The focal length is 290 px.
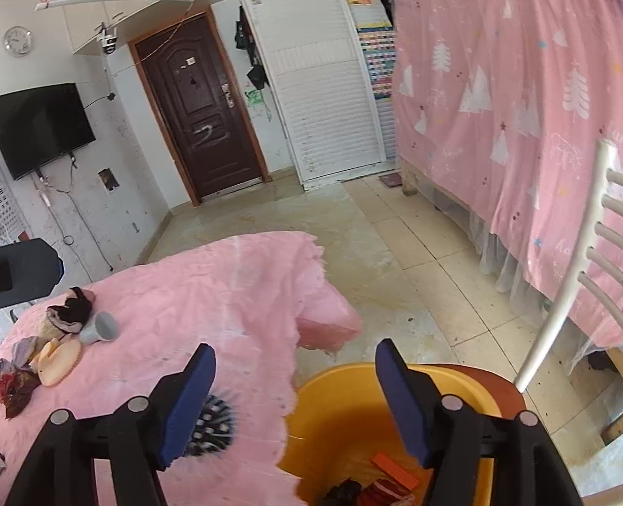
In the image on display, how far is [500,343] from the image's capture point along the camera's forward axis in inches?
34.76

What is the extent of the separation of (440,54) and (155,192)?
2796 mm

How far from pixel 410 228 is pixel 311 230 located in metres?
0.643

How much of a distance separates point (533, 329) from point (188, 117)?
3.172 meters

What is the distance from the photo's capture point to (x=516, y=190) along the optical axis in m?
0.875

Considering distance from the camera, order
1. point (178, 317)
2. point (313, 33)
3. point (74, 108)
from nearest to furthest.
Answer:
point (178, 317), point (74, 108), point (313, 33)

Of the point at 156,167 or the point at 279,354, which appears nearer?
the point at 279,354

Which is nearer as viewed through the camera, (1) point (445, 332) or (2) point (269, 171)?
(1) point (445, 332)

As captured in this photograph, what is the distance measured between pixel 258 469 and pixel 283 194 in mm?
2495

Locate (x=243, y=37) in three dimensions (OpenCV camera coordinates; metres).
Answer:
(-0.486, -1.694, 1.717)

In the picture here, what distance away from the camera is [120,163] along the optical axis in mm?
2056

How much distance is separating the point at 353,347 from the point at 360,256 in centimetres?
58.9

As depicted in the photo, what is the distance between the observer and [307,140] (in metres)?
2.255

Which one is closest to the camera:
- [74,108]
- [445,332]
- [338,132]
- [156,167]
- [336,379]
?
[336,379]

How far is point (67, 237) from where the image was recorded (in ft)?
4.156

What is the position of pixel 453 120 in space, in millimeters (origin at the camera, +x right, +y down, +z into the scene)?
(697, -652, 1171)

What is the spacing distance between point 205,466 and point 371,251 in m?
1.483

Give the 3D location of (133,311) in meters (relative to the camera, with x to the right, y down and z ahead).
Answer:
(-0.194, 0.061, 0.265)

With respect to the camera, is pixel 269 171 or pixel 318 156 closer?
pixel 318 156

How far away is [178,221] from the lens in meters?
2.695

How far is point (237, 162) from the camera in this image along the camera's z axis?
9.287 feet

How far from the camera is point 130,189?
215.9 centimetres

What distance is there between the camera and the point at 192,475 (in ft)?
0.378
